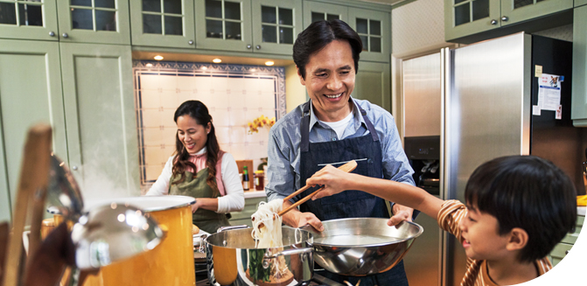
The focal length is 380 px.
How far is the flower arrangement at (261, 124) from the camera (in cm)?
335.5
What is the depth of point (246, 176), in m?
3.091
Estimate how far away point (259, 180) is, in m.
3.119
